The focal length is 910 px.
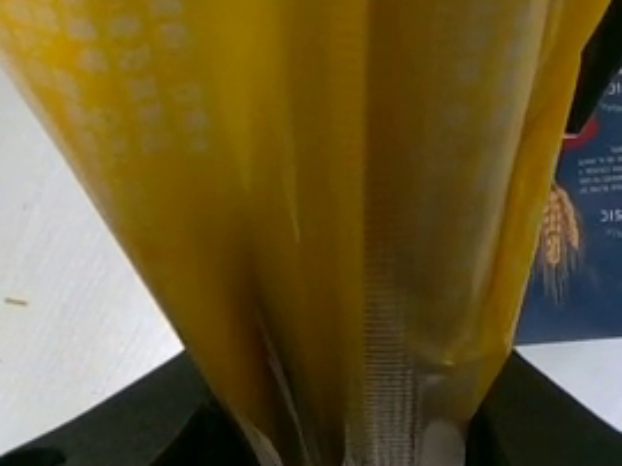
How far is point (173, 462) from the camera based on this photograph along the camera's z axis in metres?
0.079

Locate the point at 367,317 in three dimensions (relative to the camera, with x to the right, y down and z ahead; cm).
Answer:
(0.5, 0.8, 8.5)

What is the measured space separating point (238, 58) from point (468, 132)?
2.0 cm

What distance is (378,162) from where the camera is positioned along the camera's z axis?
75 millimetres

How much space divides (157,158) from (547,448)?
0.042 m

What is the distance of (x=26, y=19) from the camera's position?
0.070 metres

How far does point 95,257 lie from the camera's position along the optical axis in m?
0.505

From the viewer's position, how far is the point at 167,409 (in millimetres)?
92

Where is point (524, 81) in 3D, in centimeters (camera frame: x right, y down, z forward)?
(1.8, -1.2, 7.3)

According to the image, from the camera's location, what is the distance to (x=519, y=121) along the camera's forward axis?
0.076 m

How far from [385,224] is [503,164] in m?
0.012

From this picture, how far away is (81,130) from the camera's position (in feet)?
0.252

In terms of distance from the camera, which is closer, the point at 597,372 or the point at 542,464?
the point at 542,464

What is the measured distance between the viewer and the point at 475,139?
0.245 feet

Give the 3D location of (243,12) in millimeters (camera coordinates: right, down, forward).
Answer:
(-5, -17, 70)

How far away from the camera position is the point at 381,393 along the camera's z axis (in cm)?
9.1

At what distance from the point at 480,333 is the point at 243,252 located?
0.025 metres

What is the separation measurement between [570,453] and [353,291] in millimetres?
24

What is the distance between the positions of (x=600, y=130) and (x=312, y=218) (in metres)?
0.345

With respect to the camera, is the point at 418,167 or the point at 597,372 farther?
the point at 597,372
